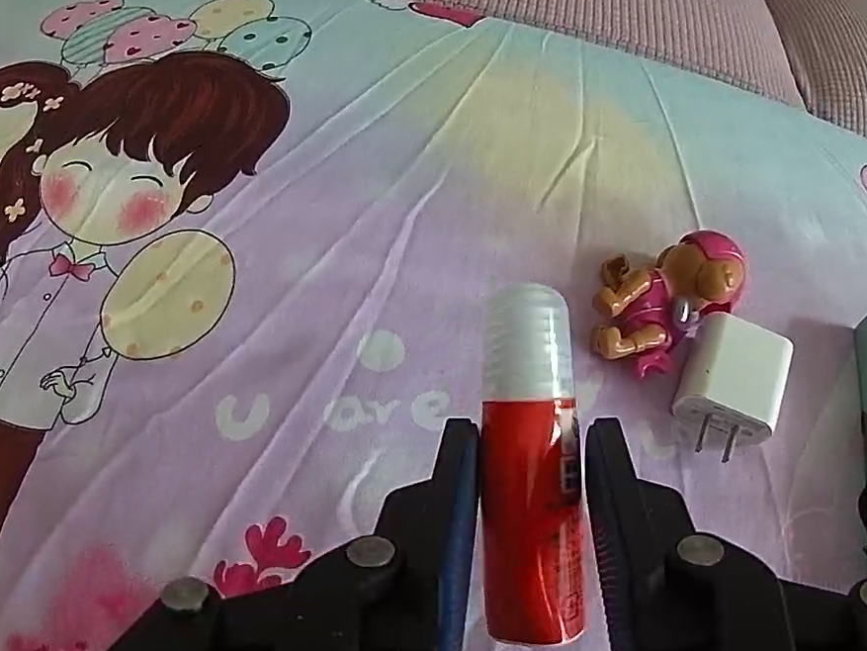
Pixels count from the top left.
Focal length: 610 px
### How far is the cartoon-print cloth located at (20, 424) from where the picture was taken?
17.8 centimeters

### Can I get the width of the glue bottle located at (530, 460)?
1.9 centimeters

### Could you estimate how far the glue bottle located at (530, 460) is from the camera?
10.8 centimeters

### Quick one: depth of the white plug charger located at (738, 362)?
23.4 centimeters

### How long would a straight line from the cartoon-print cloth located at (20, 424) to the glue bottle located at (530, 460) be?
21.9 centimeters

